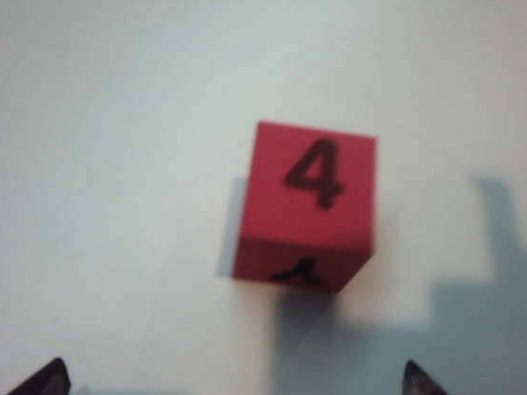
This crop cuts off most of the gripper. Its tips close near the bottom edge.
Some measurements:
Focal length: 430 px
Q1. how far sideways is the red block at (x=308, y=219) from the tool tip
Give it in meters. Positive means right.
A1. 0.021

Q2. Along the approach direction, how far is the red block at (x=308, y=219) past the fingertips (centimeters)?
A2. 7.0

